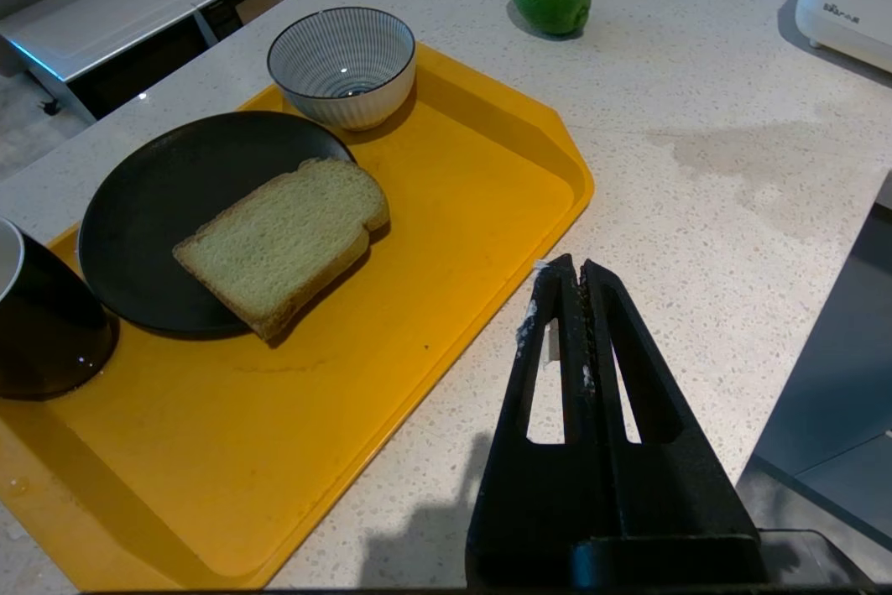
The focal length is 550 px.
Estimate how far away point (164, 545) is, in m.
0.304
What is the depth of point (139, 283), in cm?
38.7
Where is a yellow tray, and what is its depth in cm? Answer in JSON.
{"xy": [459, 267], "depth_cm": 40.7}
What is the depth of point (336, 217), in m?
0.382
